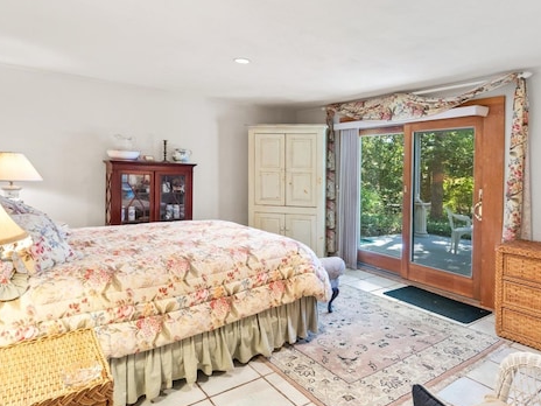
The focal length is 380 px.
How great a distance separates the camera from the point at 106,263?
218cm

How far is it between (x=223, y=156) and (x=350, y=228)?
6.56 ft

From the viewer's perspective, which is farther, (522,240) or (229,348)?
(522,240)

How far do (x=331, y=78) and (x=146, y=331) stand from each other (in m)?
2.91

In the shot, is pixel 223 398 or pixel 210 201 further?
pixel 210 201

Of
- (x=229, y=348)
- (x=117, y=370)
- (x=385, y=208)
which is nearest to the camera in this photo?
(x=117, y=370)

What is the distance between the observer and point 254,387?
7.59 feet

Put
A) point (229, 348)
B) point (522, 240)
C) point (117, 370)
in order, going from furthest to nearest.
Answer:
point (522, 240) > point (229, 348) > point (117, 370)

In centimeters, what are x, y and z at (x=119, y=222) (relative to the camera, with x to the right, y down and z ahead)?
(-158, 21, 404)

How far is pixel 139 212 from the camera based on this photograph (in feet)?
13.7

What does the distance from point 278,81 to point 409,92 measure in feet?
4.92

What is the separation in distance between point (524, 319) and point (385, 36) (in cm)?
241

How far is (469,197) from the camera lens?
3.92 metres

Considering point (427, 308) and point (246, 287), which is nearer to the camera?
point (246, 287)

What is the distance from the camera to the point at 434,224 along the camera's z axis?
4294 millimetres

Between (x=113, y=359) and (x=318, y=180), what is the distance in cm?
347

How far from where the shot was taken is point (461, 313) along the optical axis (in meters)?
3.54

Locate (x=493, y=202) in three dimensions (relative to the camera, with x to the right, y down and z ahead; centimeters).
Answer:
(219, 0, 362)

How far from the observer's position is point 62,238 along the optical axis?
2288mm

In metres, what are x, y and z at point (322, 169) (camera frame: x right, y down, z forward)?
(0.69, -0.43, 4.97)

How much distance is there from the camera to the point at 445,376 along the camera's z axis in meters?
2.42

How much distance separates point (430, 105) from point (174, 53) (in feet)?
8.44

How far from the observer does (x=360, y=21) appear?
2404 millimetres
